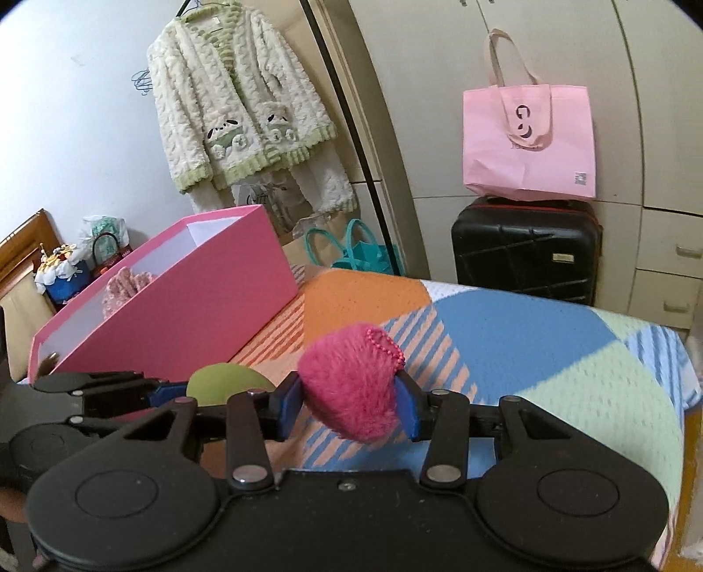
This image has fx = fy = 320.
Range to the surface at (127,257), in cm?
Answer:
37.1
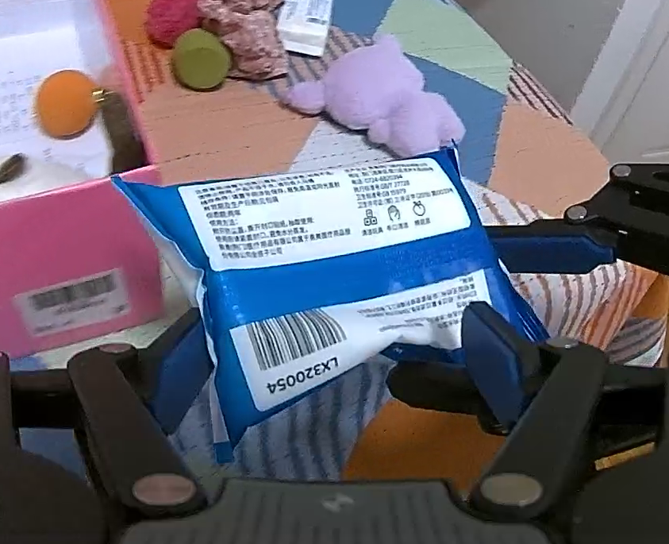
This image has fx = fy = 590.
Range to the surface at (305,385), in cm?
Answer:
14.9
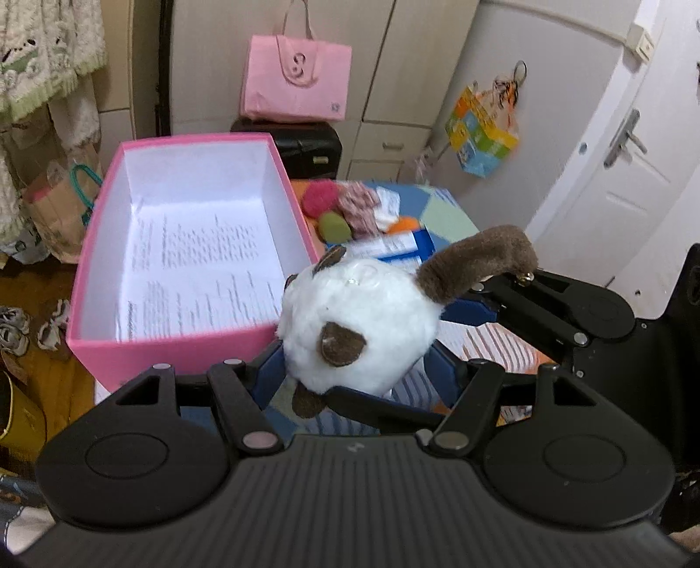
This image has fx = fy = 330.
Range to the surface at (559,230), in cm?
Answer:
94.4
